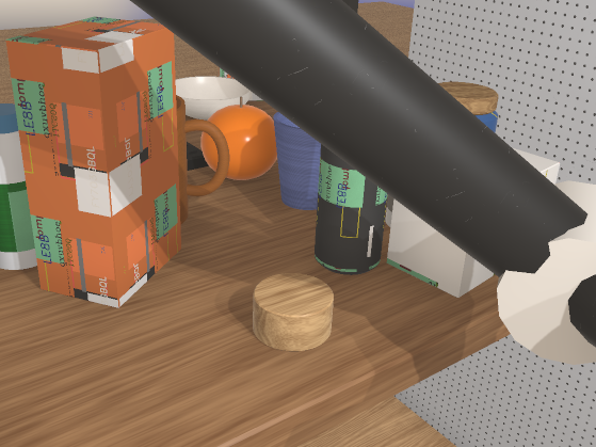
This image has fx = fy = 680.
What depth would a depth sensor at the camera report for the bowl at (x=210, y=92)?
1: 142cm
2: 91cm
2: 91cm

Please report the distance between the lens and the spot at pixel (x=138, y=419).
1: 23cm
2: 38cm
2: 38cm

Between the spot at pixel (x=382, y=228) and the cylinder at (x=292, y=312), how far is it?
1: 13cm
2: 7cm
1: 13cm

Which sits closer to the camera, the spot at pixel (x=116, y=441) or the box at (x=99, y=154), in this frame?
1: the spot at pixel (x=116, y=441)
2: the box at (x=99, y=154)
1: the spot at pixel (x=116, y=441)

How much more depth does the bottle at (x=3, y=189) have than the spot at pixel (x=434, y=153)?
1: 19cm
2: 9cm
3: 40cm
1: 19cm

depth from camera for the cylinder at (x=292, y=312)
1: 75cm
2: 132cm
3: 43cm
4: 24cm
3: 43cm

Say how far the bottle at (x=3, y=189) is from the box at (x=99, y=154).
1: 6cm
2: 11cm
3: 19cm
2: 11cm

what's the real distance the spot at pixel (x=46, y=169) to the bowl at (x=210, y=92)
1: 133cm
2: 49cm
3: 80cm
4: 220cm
2: 49cm

